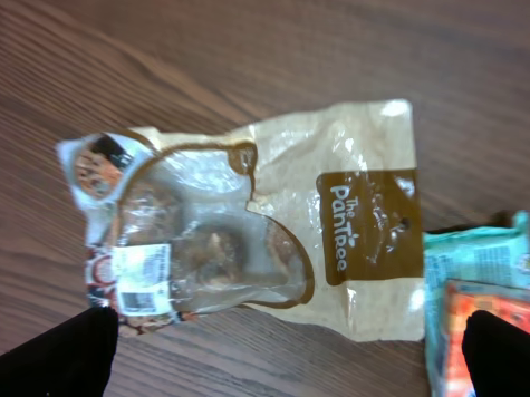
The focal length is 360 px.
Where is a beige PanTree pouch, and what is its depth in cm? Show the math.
Pixel: (259, 216)
Opposite edges: (89, 244), (419, 218)
Size in pixels = √((419 - 89)² + (244 - 218)²) = 331 px
Real size ≈ 21.6 cm
Depth = focal length · real size / size in pixels = 360 · 21.6 / 331 = 23.5 cm
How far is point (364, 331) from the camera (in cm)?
23.2
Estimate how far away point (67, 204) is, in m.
0.270
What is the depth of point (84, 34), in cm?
26.0
